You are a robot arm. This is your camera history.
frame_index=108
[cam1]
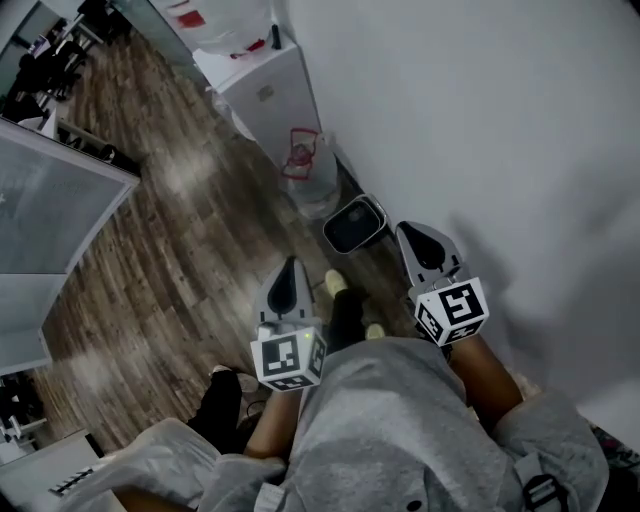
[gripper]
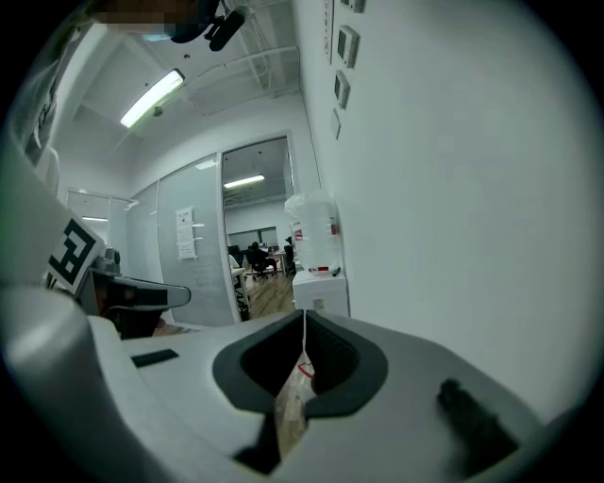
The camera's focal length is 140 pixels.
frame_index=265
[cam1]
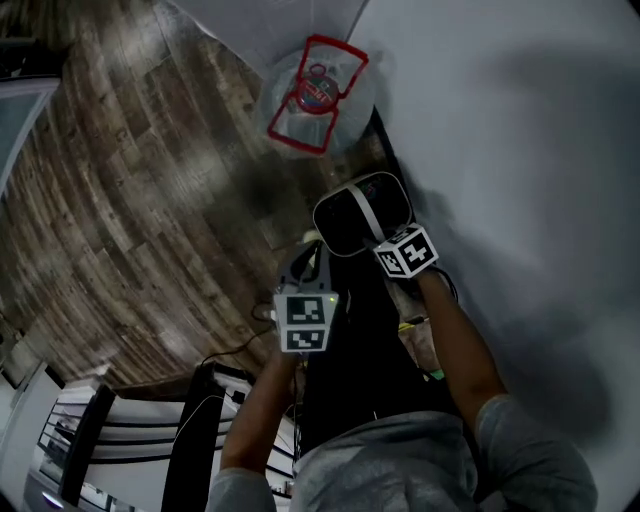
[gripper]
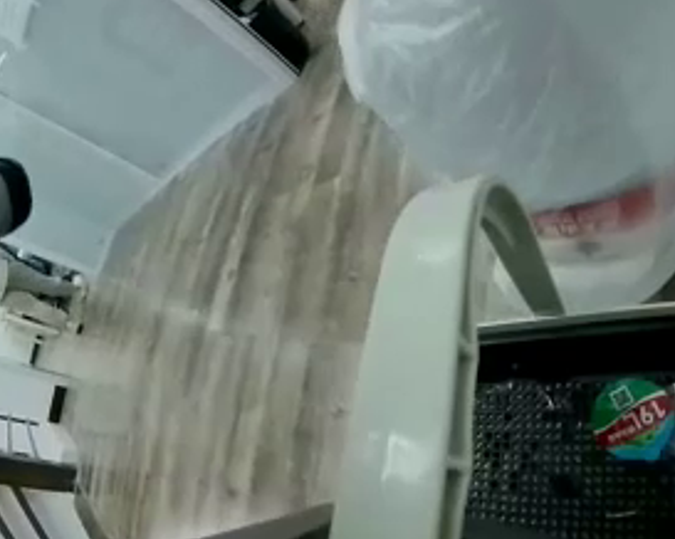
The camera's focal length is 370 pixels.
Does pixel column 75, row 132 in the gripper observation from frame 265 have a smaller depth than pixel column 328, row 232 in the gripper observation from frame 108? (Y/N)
N
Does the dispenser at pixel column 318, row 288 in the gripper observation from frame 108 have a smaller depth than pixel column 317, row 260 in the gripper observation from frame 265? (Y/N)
Y
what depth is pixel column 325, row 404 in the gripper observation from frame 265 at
0.678 m
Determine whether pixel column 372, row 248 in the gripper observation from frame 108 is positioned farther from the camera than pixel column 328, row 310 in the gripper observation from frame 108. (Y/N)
N
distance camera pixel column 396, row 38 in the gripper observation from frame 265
0.210 m
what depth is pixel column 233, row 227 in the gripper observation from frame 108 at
4.342 m
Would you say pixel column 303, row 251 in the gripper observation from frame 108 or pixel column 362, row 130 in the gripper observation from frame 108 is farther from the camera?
pixel column 303, row 251 in the gripper observation from frame 108
